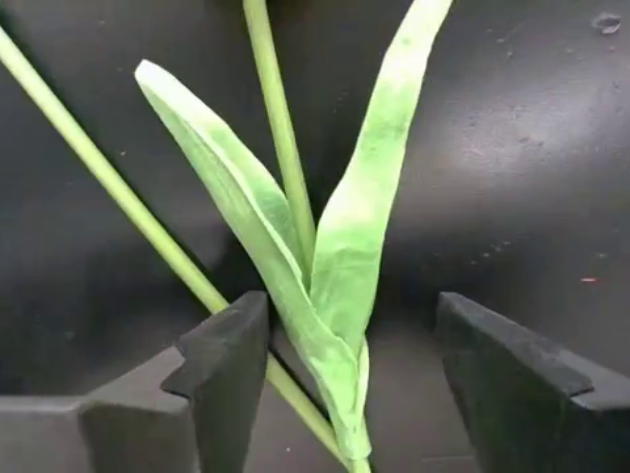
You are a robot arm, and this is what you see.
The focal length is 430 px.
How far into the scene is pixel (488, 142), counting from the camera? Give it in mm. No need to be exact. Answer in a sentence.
Measured from the camera, pixel (488, 142) is 95 millimeters away.

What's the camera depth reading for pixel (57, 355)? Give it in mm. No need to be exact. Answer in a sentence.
In this image, the depth of pixel (57, 355) is roughly 104 millimeters.

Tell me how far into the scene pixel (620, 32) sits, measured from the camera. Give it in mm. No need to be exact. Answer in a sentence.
Looking through the camera, pixel (620, 32) is about 92 millimeters away.

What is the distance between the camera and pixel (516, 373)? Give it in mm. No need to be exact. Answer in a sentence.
From the lens, pixel (516, 373) is about 70 millimeters away.

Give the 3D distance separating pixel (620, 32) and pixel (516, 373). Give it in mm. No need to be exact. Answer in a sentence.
The direct distance between pixel (620, 32) and pixel (516, 373) works out to 79 millimeters.

